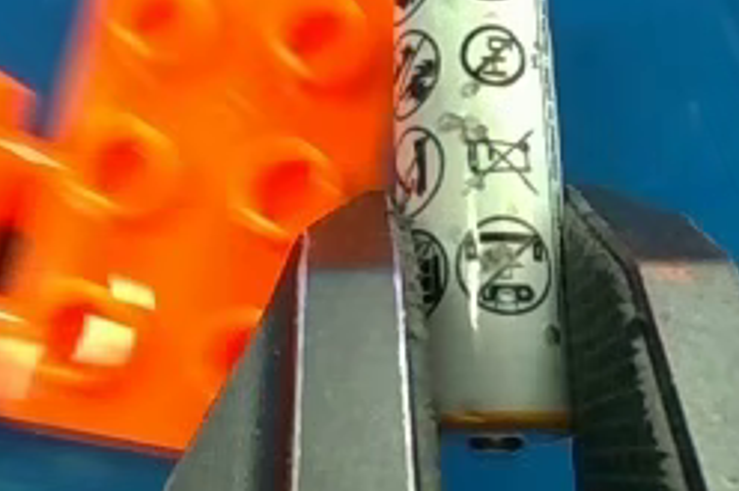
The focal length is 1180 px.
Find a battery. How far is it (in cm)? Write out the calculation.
Position in the image: (472, 84)
Edges: (394, 154), (558, 152)
Span in the image = sqrt((558 - 394)^2 + (154 - 152)^2) = 164 px
Physical span ≈ 1.4 cm
Distance = focal length * physical span / span in the image = 1180 * 1.4 / 164 = 10.1 cm
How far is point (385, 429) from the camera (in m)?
0.07
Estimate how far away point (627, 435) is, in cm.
7.2
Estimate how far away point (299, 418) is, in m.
0.07
